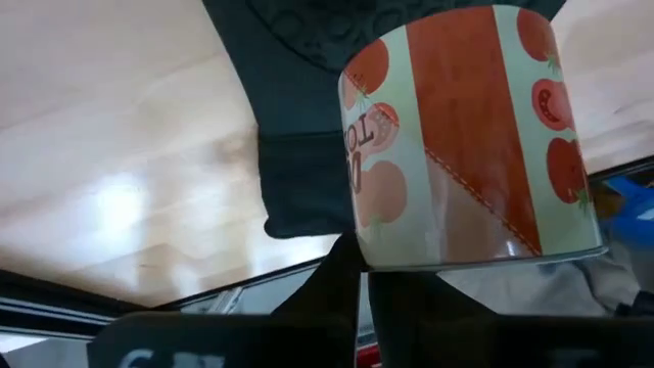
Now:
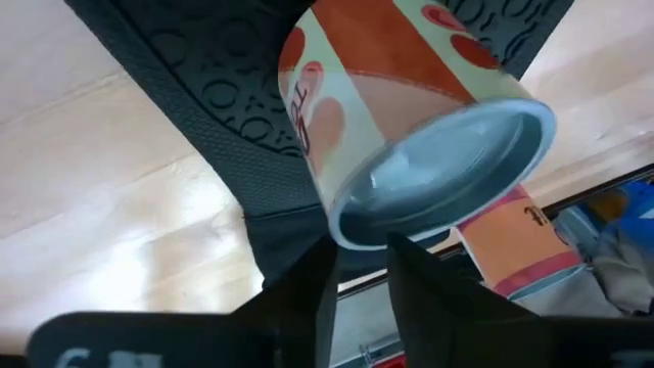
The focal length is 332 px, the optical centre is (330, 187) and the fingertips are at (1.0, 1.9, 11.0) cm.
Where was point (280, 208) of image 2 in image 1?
[297, 130]
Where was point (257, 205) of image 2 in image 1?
[273, 124]
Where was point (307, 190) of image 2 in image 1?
[327, 113]
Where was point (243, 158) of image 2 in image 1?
[270, 61]
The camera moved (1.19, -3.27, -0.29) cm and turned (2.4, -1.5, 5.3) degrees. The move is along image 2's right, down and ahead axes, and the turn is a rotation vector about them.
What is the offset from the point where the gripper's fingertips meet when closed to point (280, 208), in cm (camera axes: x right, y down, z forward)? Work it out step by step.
In image 1: (297, 130)
Lens distortion: small
Corrected for the turn = (297, 130) rotated by (-2.4, 1.5, -5.3) degrees = (301, 147)
Parallax in y = 147 - 208 = -61 px
Pixels from centre = 147 - 187 = -40 px
Depth = (focal length * move down - pixels from centre * move ahead) / parallax = (332 * (-3.27) - (-40) * (-0.29)) / (-61) = (-1085.64 - 11.6) / (-61) = -1097.24 / (-61) = 18.0 cm
Right of the camera = (x - centre x) * depth / focal length = (280 - 330) * 18.0 / 332 = -2.7 cm
Down from the camera = (y - centre y) * depth / focal length = (208 - 187) * 18.0 / 332 = 1.1 cm
Offset = (right, down, depth) - fingertips = (-2.7, 1.1, 18.0) - (1.0, 1.9, 11.0) = (-3.7, -0.8, 7.0) cm
Is that point where the fingertips would close? no
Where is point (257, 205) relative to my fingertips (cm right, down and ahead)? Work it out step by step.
In image 1: (273, 124)
Lens distortion: small
Corrected for the turn = (273, 124) rotated by (-2.4, 1.5, -5.3) degrees = (277, 144)
Parallax in y = 144 - 205 = -61 px
Pixels from centre = 144 - 187 = -43 px
Depth = (focal length * move down - pixels from centre * move ahead) / parallax = (332 * (-3.27) - (-43) * (-0.29)) / (-61) = (-1085.64 - 12.47) / (-61) = -1098.11 / (-61) = 18.0 cm
Right of the camera = (x - centre x) * depth / focal length = (257 - 330) * 18.0 / 332 = -4.0 cm
Down from the camera = (y - centre y) * depth / focal length = (205 - 187) * 18.0 / 332 = 1.0 cm
Offset = (right, down, depth) - fingertips = (-4.0, 1.0, 18.0) - (1.0, 1.9, 11.0) = (-5.0, -0.9, 7.0) cm
Is that point where the fingertips would close? no
